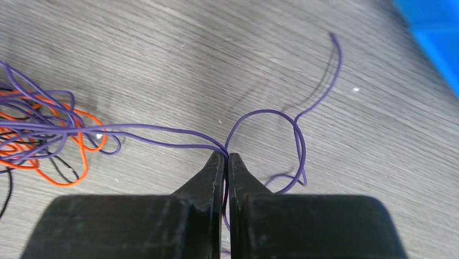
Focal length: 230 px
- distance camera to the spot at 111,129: 156 millimeters
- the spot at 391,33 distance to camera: 139 millimeters
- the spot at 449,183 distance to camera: 191 millimeters
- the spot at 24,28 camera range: 128 millimeters
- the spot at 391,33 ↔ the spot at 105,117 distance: 186 millimeters
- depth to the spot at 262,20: 133 millimeters
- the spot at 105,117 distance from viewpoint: 152 millimeters
